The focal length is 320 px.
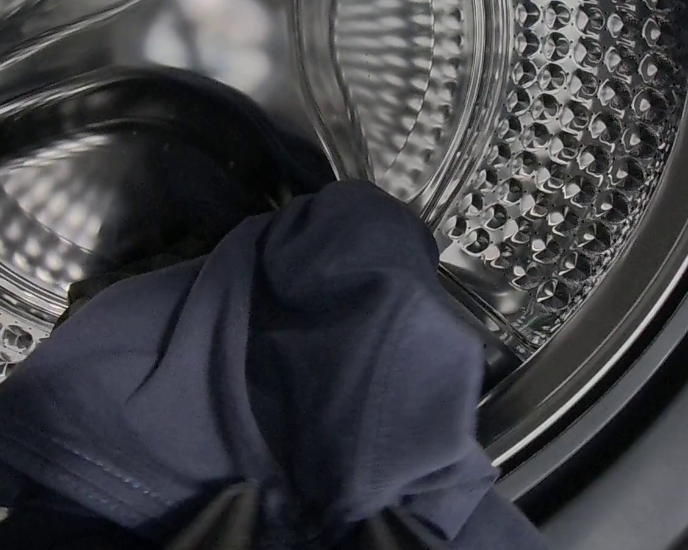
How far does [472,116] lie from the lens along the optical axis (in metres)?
0.291

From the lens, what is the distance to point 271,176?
0.218 m

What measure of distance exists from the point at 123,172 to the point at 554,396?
27.5cm

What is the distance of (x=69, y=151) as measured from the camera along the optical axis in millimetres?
161

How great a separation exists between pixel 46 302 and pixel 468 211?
1.314 ft

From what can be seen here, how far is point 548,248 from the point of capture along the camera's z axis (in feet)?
0.835

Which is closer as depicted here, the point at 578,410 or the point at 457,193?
the point at 578,410

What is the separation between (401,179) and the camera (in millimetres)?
306

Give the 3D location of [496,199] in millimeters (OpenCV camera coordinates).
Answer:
(145, -74, 293)

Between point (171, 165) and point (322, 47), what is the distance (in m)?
0.130

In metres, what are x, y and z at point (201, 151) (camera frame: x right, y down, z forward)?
(-0.094, -0.087, 0.199)

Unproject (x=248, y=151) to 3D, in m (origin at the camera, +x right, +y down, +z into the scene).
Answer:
(-0.063, -0.087, 0.207)

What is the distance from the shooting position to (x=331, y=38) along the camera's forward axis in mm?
191

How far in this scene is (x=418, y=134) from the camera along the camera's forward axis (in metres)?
0.294

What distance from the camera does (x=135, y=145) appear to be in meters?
0.181

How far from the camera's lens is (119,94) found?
0.155 meters

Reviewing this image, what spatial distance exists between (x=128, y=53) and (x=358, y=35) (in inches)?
5.92

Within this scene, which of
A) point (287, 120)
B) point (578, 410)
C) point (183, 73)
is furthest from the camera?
point (287, 120)

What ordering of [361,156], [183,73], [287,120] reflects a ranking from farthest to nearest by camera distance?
[361,156], [287,120], [183,73]

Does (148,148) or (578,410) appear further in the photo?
(148,148)

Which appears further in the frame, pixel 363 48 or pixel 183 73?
pixel 363 48

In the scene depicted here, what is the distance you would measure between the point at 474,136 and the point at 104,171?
320 millimetres

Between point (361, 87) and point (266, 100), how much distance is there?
0.078 m
